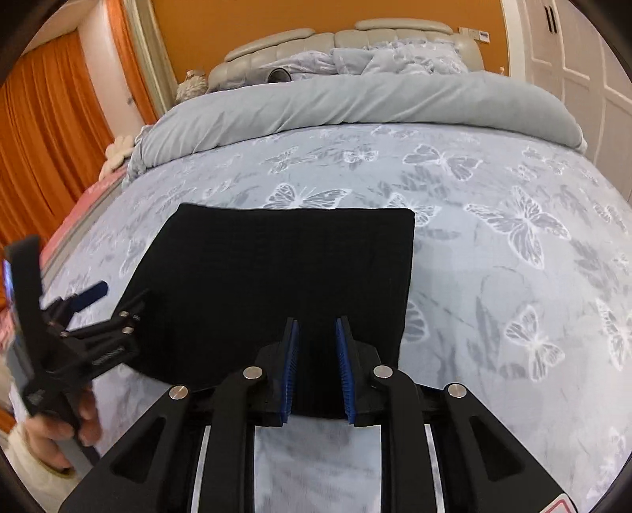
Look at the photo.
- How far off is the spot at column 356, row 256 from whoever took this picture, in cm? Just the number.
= 17.1
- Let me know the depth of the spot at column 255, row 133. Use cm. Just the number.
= 67.0
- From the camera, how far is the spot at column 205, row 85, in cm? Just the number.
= 142.1
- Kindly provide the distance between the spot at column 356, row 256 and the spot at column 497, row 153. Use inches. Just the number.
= 18.2
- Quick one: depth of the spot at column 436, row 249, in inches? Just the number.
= 9.4
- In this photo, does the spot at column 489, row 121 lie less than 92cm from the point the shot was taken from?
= Yes.
